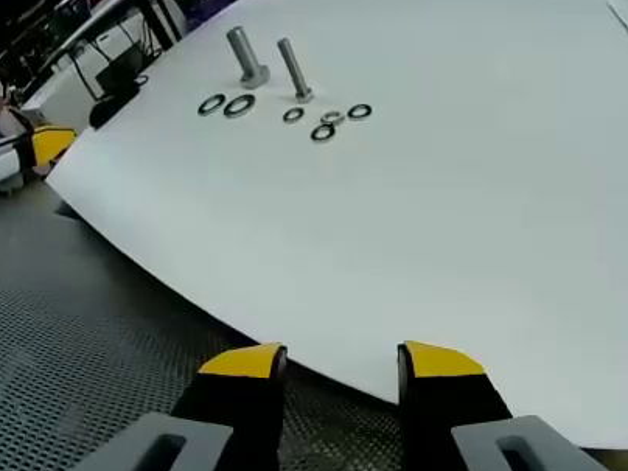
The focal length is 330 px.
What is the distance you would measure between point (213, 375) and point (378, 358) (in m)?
0.081

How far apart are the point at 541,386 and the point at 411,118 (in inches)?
7.63

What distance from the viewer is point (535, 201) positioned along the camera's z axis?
155 millimetres

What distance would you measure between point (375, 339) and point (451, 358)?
0.058 meters

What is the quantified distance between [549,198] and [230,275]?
0.196m

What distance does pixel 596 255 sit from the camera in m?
0.125

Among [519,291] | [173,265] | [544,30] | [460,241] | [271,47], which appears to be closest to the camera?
[519,291]

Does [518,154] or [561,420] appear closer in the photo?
[561,420]

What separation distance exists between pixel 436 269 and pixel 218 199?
0.163 metres

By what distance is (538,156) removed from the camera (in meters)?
0.168

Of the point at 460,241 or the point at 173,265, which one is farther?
the point at 173,265

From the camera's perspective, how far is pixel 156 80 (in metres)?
0.485

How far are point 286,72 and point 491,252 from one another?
281mm

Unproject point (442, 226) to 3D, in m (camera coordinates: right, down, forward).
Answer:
(0.069, -0.004, 0.168)

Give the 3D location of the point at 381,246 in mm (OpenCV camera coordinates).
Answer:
(36, 6, 175)

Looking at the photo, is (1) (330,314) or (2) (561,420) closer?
(2) (561,420)

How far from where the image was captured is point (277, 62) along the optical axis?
345mm

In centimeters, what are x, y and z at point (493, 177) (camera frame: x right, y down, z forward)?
(10.7, -3.2, 17.3)

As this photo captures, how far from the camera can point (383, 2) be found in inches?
14.78

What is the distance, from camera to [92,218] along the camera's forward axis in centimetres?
29.9

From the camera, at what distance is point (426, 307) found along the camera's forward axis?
149 mm

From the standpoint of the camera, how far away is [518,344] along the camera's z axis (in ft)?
0.401

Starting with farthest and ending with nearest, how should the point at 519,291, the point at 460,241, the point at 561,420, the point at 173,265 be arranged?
the point at 173,265, the point at 460,241, the point at 519,291, the point at 561,420
